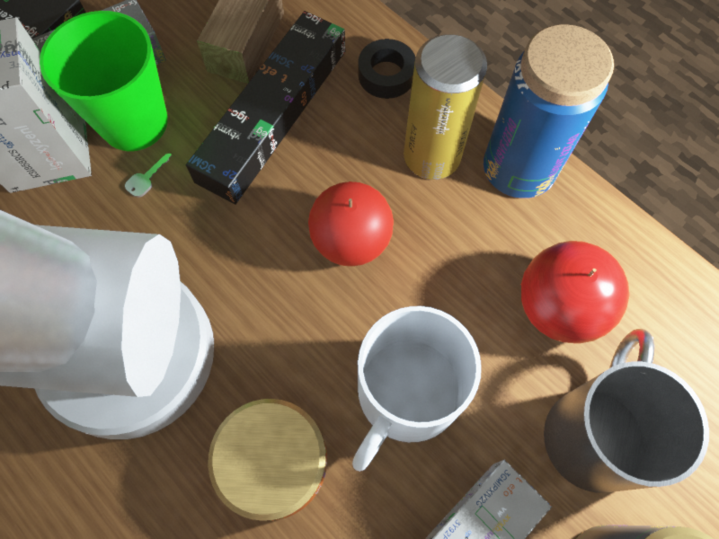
est. distance the mug at 414,376 to the surface at 591,76 (m)	0.258
est. distance the can at 267,460 to the surface at 203,161 (m)	0.257
est. distance the cup at 103,68 to the surface at 298,371 (m)	0.325
est. distance the surface at 397,47 to the surface at 172,328 (m)	0.349
